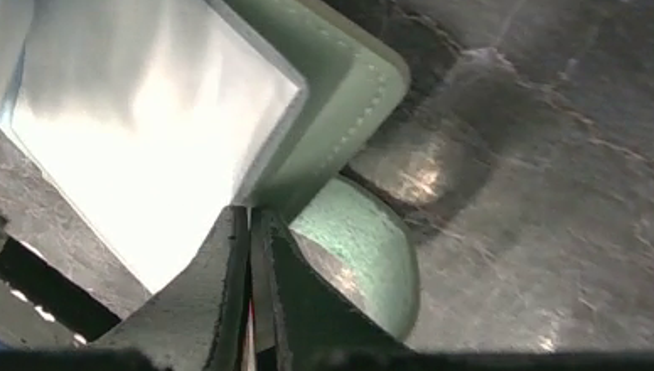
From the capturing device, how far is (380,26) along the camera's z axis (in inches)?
4.83

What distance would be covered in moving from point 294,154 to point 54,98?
6.2cm

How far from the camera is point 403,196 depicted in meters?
0.147

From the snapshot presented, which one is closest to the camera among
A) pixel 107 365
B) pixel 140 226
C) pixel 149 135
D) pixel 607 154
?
pixel 107 365

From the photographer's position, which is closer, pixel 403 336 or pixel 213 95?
pixel 213 95

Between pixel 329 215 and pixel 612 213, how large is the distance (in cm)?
5.4

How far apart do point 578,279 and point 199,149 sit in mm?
76

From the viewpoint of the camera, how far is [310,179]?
0.136m

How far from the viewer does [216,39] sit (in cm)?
12.4

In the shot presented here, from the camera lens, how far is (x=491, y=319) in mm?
160

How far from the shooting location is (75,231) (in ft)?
0.711

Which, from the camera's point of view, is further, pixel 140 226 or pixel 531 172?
pixel 140 226

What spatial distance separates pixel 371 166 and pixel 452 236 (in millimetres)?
21

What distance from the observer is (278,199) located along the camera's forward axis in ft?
0.469

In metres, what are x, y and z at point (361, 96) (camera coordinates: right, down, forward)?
(0.005, -0.015, 0.121)

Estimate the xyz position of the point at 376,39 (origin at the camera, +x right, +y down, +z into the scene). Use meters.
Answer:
(0.008, -0.024, 0.118)

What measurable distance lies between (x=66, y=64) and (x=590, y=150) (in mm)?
103

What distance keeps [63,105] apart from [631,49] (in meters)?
0.114

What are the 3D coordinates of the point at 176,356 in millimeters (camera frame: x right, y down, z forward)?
(-16, 18, 75)

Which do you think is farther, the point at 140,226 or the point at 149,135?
the point at 140,226

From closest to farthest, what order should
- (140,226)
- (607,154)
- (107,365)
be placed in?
(107,365) → (607,154) → (140,226)

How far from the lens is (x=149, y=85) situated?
0.458 feet

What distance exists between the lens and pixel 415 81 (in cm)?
12.7
